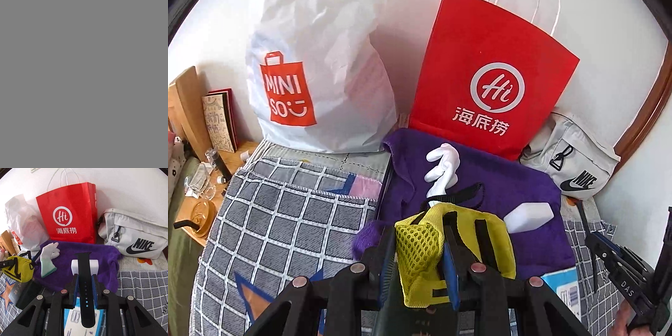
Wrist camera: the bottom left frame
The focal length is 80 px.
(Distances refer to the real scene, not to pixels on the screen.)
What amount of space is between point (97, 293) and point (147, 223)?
0.297 m

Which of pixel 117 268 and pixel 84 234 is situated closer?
pixel 117 268

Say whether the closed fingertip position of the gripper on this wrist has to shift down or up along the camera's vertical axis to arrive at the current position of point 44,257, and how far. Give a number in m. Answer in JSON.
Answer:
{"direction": "up", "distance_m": 0.024}

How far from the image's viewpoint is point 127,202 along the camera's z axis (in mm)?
277

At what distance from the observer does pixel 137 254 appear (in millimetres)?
269

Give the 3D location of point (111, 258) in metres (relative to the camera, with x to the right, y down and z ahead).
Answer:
(0.095, 0.023, 0.261)

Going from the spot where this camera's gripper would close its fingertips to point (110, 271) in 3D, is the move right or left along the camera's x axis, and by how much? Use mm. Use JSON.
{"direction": "right", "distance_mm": 82}

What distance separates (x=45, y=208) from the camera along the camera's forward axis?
0.875 feet

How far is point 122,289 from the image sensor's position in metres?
0.206

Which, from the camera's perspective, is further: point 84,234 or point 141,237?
point 84,234

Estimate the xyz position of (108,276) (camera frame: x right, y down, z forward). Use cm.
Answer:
(7.7, 7.8, 23.4)

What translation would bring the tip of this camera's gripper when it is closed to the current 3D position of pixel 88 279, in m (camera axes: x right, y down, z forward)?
(0.003, -0.003, -0.017)

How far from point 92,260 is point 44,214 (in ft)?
0.913

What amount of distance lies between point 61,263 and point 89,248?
0.131 m

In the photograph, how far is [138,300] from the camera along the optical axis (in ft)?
0.534

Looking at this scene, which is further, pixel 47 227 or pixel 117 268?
pixel 47 227

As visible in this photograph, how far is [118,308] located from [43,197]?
1.229ft

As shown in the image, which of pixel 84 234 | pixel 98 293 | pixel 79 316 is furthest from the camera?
pixel 84 234

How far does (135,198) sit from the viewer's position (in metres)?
0.245

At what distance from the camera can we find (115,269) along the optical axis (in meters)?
0.230

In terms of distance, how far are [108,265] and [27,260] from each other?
10.10 inches

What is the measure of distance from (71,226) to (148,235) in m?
0.297

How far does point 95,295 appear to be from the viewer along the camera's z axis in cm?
7.3

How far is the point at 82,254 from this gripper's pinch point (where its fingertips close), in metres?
0.041

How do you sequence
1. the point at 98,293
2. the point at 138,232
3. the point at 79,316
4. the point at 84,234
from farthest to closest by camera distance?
1. the point at 84,234
2. the point at 138,232
3. the point at 79,316
4. the point at 98,293

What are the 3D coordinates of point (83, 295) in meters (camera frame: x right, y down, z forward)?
(-0.001, 0.058, 0.095)

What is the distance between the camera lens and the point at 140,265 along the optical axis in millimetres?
258
